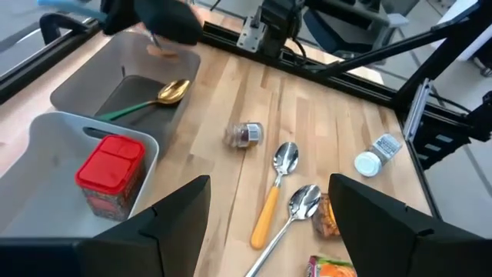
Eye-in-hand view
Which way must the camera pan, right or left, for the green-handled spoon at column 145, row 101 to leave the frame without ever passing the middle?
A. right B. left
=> A.
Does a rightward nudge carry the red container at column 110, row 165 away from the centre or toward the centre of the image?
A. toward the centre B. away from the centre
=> A.
